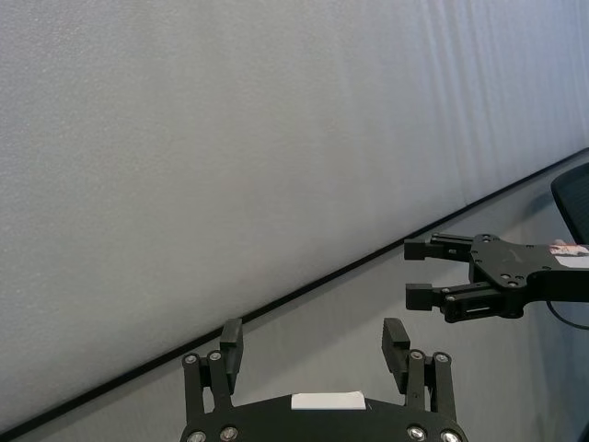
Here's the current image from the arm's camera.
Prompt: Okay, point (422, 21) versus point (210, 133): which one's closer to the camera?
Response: point (210, 133)

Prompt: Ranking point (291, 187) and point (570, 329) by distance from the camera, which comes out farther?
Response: point (570, 329)

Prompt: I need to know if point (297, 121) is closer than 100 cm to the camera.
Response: yes

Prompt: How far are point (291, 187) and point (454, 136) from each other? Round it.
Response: 51 cm

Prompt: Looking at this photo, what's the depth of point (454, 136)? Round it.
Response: 87 cm

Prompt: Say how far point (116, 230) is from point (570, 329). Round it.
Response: 161 cm

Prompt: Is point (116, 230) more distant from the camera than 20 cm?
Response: yes

